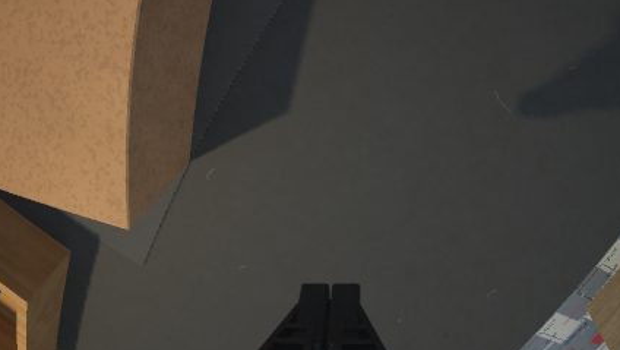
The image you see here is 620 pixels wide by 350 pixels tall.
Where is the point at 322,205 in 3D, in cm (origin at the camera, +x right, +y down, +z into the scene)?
(0.6, 1.6, 21.5)

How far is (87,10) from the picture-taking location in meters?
0.119

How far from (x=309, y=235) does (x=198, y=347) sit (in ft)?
0.432

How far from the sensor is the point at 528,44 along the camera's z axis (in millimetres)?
168

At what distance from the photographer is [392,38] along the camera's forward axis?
17.7 centimetres

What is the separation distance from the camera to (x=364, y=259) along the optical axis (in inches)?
8.91

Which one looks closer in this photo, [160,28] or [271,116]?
[160,28]

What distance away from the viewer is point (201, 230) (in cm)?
23.2

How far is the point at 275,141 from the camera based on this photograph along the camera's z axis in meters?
0.204

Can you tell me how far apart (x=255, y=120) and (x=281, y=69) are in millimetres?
28

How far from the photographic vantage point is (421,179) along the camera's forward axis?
20.2 cm

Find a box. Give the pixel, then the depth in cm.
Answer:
(66, 69), 12.8 cm

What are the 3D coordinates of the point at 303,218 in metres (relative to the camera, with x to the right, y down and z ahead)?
(-0.004, 0.023, 0.220)

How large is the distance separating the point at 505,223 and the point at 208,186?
0.528 ft

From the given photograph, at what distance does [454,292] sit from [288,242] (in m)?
0.101

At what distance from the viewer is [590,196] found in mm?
193
